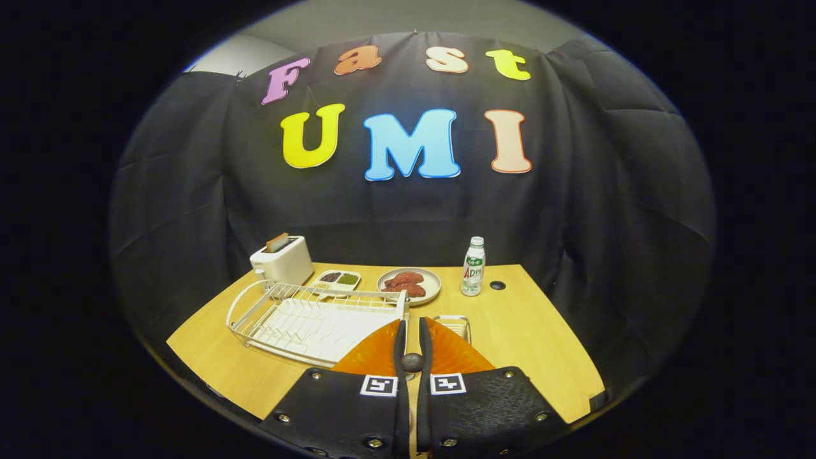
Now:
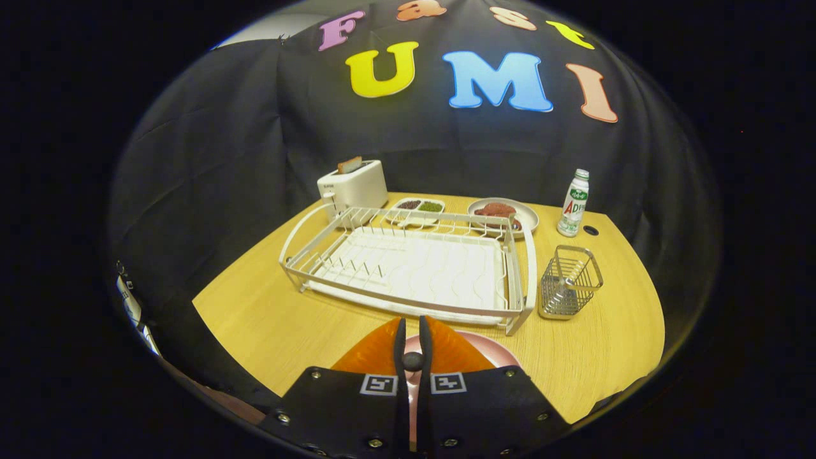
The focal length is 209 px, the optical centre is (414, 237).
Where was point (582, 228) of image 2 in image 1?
[488, 285]
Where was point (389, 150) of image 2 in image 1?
[312, 223]
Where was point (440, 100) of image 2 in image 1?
[358, 172]
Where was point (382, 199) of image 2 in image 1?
[306, 273]
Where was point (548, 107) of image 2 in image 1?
[455, 171]
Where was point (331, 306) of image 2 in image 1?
[269, 363]
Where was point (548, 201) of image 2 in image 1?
[458, 263]
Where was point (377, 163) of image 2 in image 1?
[301, 239]
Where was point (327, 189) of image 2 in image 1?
[258, 266]
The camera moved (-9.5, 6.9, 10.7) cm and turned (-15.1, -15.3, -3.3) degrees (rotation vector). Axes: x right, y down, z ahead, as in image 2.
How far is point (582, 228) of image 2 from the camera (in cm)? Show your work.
In image 1: (488, 285)
Lens distortion: too large to triangulate
Depth ≈ 48.2 cm
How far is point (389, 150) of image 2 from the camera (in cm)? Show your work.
In image 1: (312, 223)
Lens distortion: too large to triangulate
Depth ≈ 73.3 cm
